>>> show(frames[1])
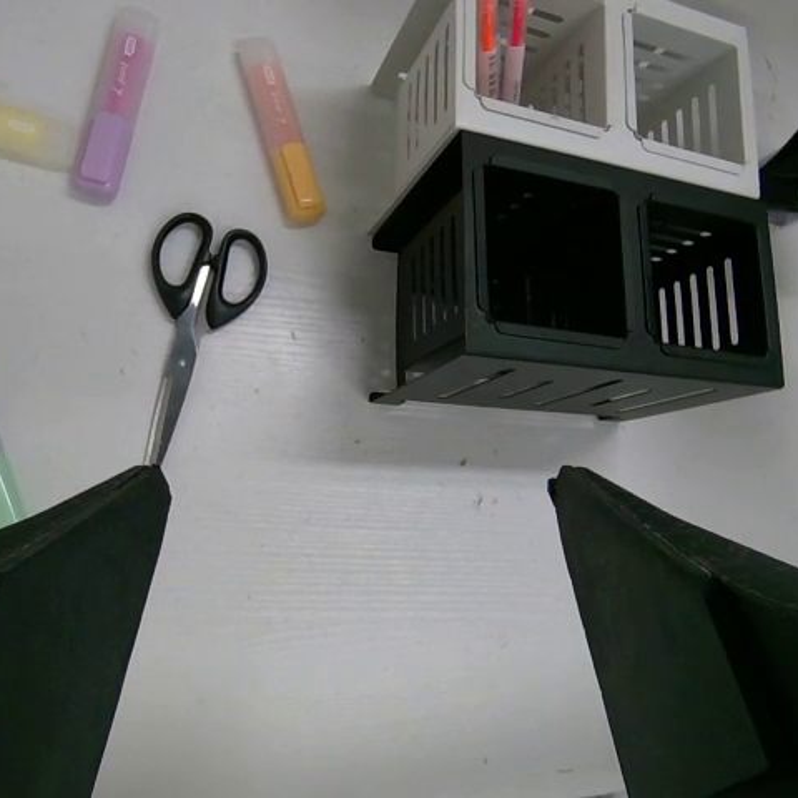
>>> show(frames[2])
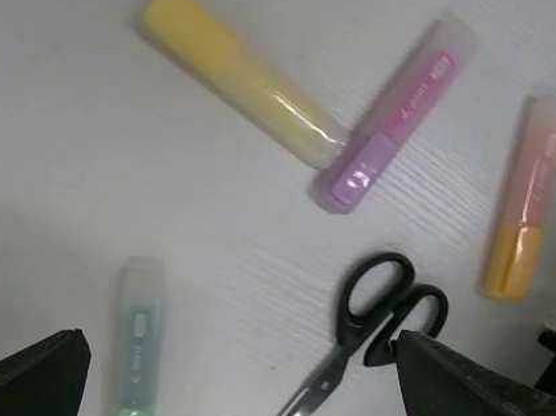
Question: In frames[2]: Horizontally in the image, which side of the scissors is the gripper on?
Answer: left

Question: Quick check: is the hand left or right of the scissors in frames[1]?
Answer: right

